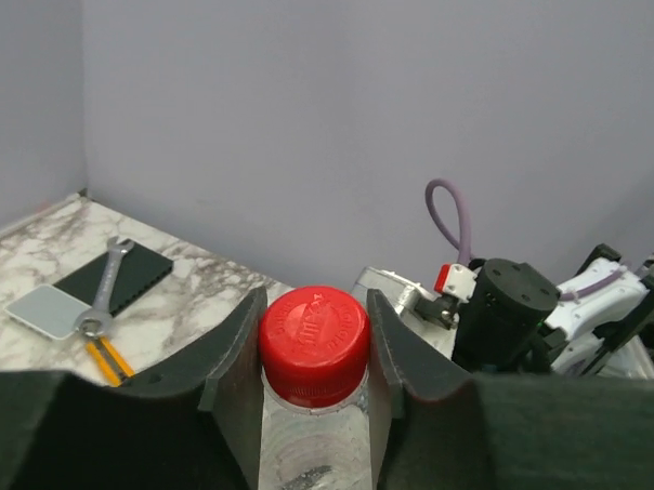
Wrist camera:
Q: How much further away from here is the spot at pixel (532, 206) than the spot at pixel (508, 20) (centimetres)? A rough figure will do. Don't use digits.
A: Eleven centimetres.
Q: Please determine how far apart the spot at pixel (24, 106) and the spot at pixel (43, 202) are. In centimetres, please. A rough figure will do. Don't use digits.
A: Nineteen centimetres.
Q: between the spot at pixel (13, 477) and the spot at pixel (187, 332) which is further from camera
A: The spot at pixel (187, 332).
Q: Please report the distance between the lens and the spot at pixel (24, 106). In centimetres, please. A rough figure will do. Don't use digits.
A: Sixty-nine centimetres.
